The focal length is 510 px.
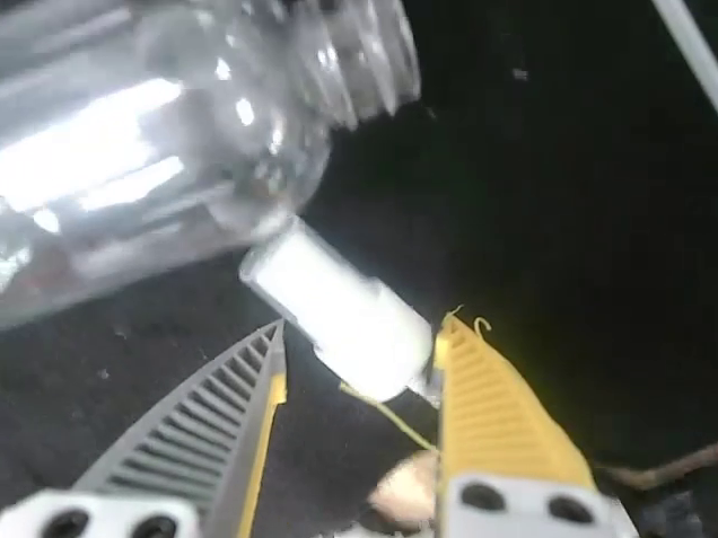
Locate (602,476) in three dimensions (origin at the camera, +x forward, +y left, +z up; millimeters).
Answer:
(166, -77, -66)

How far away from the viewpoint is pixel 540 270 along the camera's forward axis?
0.13 m

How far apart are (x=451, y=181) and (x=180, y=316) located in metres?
0.08

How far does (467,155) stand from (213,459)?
8.1 cm

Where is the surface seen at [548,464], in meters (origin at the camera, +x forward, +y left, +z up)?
(0.086, -0.031, -0.032)

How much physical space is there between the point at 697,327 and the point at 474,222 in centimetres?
7.0

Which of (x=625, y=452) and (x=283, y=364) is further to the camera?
(x=625, y=452)

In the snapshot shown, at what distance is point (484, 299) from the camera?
13.3cm

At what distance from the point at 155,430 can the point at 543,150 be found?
0.322 ft

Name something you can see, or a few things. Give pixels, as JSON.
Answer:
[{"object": "uncapped bottle", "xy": [146, 147]}]

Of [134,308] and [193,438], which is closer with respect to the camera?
[193,438]

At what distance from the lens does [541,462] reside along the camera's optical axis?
8.6 cm

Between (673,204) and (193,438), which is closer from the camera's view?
(193,438)

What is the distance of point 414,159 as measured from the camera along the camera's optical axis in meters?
0.12

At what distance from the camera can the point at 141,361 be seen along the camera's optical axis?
13.9 cm

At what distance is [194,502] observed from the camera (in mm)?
78

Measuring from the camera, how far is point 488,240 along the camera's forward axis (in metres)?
0.12

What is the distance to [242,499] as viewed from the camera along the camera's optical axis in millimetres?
91
